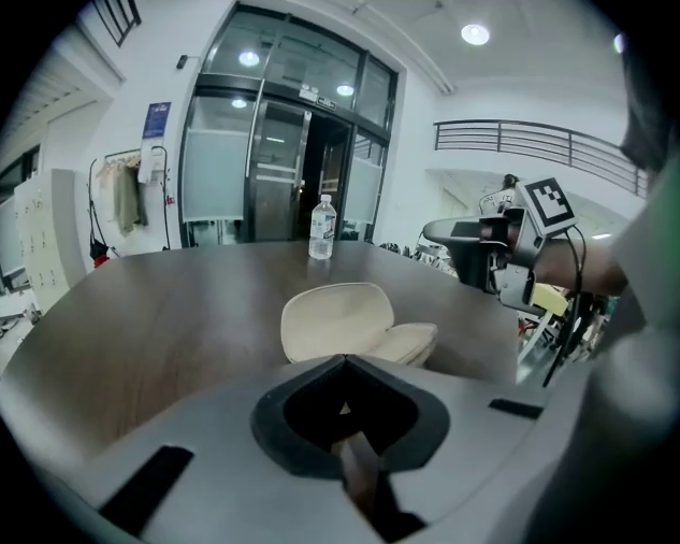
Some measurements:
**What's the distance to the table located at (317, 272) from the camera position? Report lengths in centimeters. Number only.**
42.5

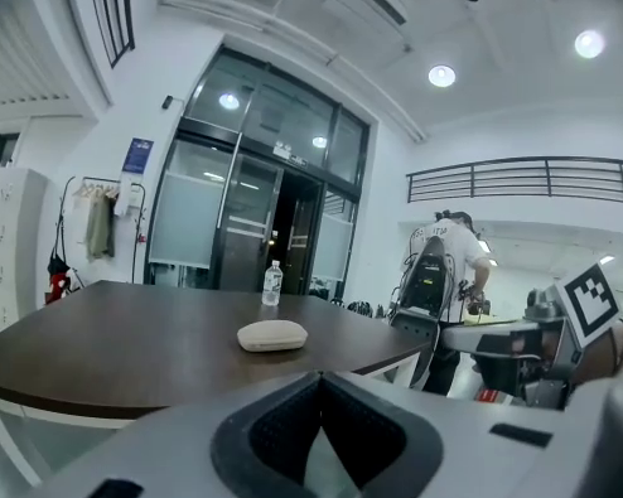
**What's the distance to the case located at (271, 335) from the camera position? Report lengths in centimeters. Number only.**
40.1

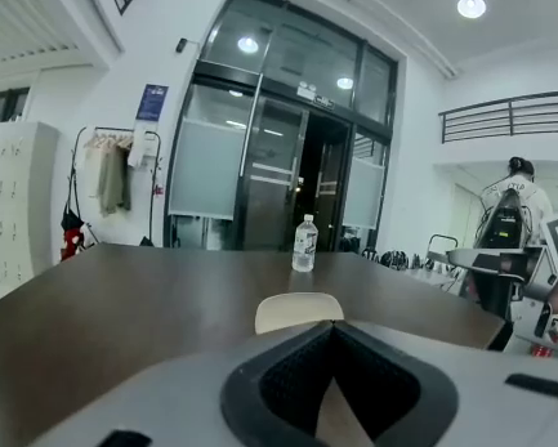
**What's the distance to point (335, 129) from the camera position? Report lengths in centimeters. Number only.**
309.4

